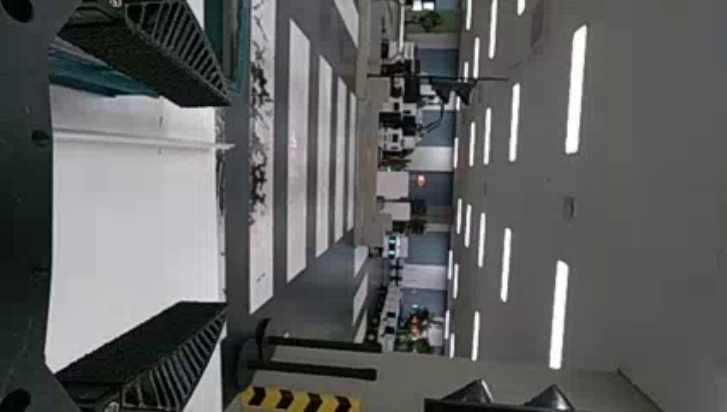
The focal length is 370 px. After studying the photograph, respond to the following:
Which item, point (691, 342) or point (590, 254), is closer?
point (691, 342)

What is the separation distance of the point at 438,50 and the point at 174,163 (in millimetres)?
14946

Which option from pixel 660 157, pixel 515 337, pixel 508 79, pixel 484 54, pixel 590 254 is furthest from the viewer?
pixel 484 54

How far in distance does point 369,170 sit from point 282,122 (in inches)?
173.99

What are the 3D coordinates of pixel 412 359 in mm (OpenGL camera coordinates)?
(391, -1251, -2982)

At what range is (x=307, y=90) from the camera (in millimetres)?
3648

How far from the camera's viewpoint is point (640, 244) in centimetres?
265.0

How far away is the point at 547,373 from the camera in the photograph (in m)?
2.804

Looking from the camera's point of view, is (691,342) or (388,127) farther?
(388,127)

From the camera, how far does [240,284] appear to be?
2.395m

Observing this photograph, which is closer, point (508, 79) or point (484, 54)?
point (508, 79)

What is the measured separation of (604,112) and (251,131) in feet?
9.826

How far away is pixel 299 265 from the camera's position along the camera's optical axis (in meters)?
3.592

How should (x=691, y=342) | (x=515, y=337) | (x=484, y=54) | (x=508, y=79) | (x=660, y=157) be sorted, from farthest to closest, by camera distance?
1. (x=484, y=54)
2. (x=508, y=79)
3. (x=515, y=337)
4. (x=660, y=157)
5. (x=691, y=342)

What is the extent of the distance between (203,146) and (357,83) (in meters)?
6.055

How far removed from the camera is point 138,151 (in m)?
0.464

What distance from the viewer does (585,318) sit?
340.1 centimetres

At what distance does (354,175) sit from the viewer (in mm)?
6450

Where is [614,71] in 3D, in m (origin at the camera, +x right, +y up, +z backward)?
(2.111, 1.120, -3.099)

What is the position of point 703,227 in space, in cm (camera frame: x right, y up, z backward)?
(192.2, -13.1, -208.2)

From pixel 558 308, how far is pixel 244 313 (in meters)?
3.318

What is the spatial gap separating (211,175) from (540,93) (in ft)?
17.400

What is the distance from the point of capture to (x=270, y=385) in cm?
251.5
